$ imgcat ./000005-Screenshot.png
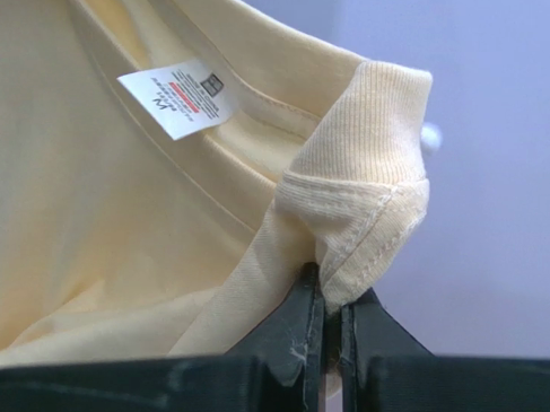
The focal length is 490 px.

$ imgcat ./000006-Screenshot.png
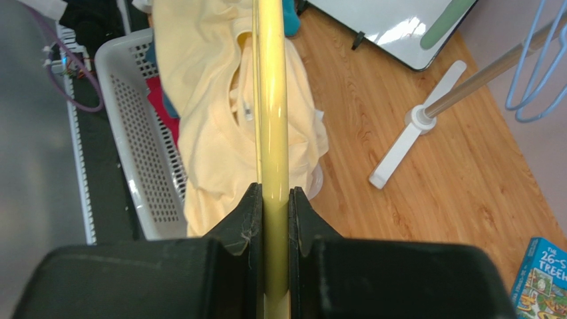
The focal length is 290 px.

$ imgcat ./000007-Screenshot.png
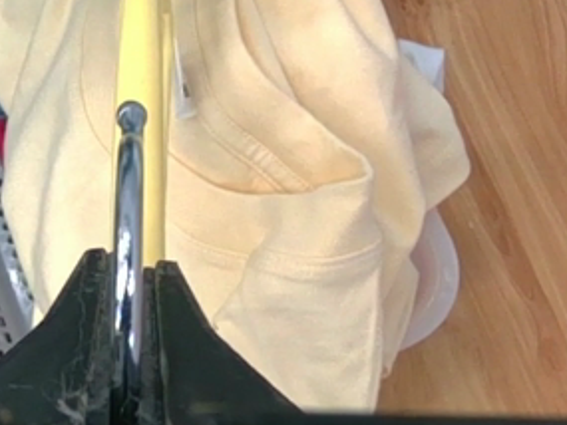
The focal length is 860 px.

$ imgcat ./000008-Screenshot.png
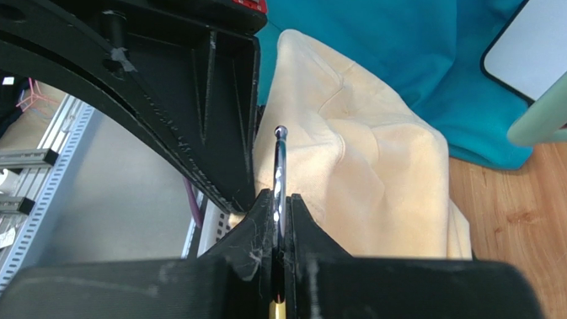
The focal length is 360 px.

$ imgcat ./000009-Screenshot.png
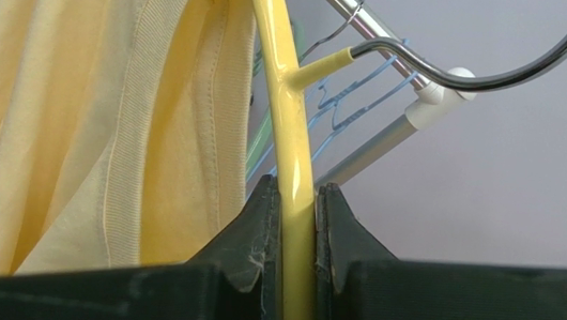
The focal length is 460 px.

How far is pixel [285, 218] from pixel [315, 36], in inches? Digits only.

26.8

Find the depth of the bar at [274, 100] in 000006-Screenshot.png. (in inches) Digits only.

4.3

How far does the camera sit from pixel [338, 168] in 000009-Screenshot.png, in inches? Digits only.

18.4

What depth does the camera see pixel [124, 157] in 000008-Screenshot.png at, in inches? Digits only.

27.8

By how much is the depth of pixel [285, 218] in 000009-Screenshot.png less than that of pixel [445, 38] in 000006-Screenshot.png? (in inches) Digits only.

18.6

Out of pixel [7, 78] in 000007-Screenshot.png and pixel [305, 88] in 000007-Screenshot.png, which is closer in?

pixel [305, 88] in 000007-Screenshot.png

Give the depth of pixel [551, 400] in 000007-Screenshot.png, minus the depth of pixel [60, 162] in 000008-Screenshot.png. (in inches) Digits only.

-9.9

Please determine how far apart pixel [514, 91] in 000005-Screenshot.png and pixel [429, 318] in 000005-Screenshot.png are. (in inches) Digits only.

13.7

